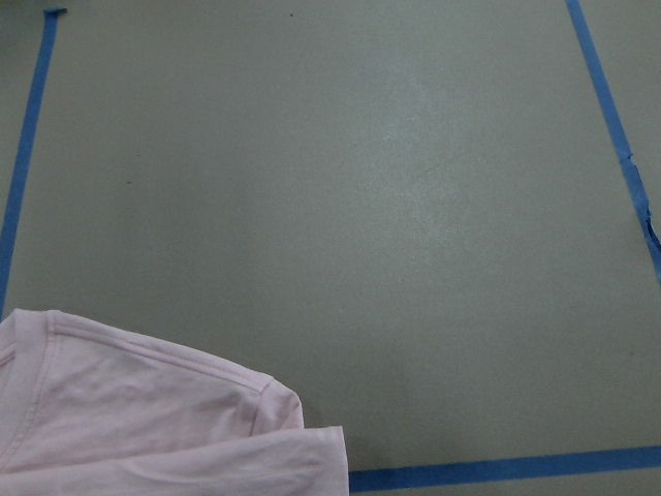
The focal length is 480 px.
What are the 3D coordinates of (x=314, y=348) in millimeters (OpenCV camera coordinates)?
(-10, 58, 270)

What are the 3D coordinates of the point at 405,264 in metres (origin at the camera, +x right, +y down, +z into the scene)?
(0.044, 0.011, 0.288)

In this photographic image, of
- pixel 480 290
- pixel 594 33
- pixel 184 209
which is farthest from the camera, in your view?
pixel 594 33

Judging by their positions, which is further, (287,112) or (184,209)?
(287,112)

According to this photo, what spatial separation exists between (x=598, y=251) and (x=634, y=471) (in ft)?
0.40

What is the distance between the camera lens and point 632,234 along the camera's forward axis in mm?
291

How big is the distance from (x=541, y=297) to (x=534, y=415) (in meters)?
0.07

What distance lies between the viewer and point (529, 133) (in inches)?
12.61

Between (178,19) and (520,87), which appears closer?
(520,87)

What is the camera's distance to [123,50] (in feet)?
1.17

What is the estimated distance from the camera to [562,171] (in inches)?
12.17

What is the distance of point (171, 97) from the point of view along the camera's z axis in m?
0.34

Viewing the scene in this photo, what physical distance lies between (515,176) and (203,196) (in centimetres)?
20.2

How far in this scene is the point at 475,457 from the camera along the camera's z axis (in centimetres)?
24.6

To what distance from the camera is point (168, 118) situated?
1.091 feet

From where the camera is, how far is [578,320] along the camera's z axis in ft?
0.89

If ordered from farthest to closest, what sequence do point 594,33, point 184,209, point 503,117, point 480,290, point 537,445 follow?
point 594,33, point 503,117, point 184,209, point 480,290, point 537,445

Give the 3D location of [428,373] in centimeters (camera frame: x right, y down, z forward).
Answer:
(5.3, 7.0, 26.3)

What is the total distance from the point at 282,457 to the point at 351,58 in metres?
0.27

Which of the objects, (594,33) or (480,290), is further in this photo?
(594,33)

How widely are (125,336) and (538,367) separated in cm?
23.3

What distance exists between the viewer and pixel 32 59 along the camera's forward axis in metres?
0.36

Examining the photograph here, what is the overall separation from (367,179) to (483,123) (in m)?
0.09
